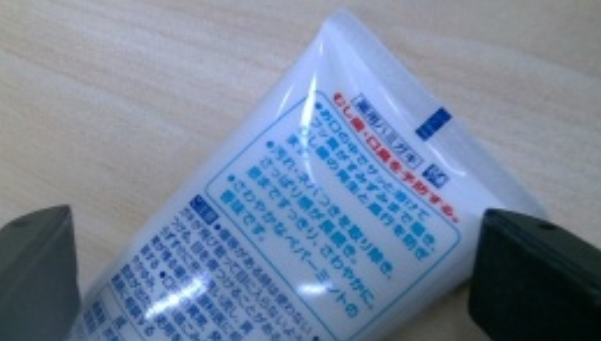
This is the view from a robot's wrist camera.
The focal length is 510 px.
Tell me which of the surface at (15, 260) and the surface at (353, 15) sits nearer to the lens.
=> The surface at (15, 260) is in front.
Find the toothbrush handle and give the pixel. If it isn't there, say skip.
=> skip
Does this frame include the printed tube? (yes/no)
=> Yes
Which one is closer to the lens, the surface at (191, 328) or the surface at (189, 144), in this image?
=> That's the surface at (191, 328).
